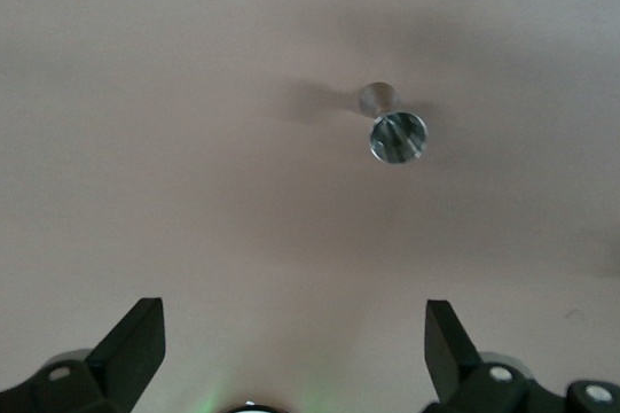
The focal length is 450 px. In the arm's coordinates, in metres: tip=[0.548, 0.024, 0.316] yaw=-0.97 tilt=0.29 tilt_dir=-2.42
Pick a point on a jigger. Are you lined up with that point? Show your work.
Jigger: pixel (397, 133)
Spot straight below the gripper: (300, 104)
Gap right in the image ≈ 0.081 m
Gap up in the image ≈ 0.001 m
Image right, in the arm's axes = (cos(yaw), sin(yaw)) = (cos(-0.97), sin(-0.97)) = (0.565, -0.825)
Image up, in the arm's axes = (-sin(yaw), cos(yaw)) = (0.825, 0.565)
Move = gap right × image right + gap up × image up = 0.081 × (0.565, -0.825) + 0.001 × (0.825, 0.565) = (0.047, -0.066) m
Target = tip + move = (0.548, 0.024) + (0.047, -0.066) = (0.595, -0.042) m
Distance to move = √(0.047² + (-0.066)²) = 0.081 m
Lined up (within 0.02 m)? 0.081 ≥ 0.02, so no
